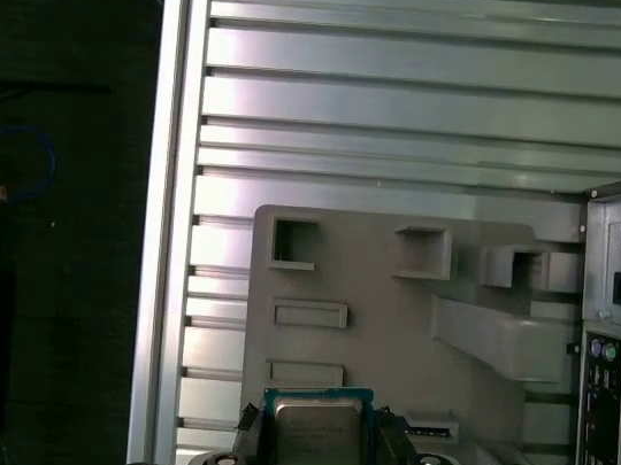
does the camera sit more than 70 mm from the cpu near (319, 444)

yes

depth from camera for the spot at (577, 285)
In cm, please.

36.3 cm

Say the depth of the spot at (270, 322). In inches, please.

13.2 in

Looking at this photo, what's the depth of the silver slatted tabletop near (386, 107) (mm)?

368 mm

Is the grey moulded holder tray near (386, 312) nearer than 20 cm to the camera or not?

no

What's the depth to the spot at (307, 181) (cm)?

36.2 cm

